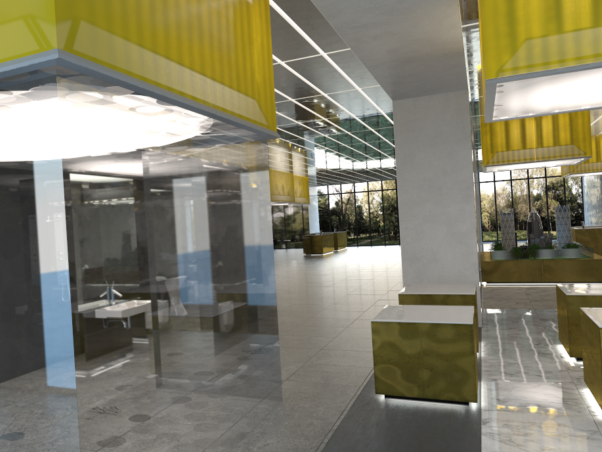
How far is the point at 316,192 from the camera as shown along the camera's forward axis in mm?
54740

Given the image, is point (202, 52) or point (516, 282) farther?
point (516, 282)

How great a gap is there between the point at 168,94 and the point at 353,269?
25.3 meters

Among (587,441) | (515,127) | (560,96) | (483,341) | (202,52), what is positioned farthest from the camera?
(515,127)

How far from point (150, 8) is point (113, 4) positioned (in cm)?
64

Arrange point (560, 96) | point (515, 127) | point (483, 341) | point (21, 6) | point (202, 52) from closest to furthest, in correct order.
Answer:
point (21, 6), point (202, 52), point (560, 96), point (483, 341), point (515, 127)

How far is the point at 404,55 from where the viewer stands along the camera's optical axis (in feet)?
33.9

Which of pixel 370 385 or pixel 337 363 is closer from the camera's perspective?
pixel 370 385

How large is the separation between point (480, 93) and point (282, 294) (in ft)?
29.5

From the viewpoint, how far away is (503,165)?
2118 centimetres

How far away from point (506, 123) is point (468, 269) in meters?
9.04

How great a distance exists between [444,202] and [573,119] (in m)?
8.97

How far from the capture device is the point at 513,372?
9.95 metres

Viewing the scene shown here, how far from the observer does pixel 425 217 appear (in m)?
14.1

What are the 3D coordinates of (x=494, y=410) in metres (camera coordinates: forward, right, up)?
(8.05, 2.44, -2.42)

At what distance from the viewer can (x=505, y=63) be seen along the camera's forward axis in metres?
7.30

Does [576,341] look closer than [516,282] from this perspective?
Yes

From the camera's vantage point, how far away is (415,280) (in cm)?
1422

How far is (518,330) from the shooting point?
13.5 m

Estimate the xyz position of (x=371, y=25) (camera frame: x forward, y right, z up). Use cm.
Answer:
(853, 97, 287)

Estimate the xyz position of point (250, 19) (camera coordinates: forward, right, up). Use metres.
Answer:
(7.57, -0.67, 2.76)

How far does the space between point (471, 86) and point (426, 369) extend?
10098mm

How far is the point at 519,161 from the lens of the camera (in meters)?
21.0
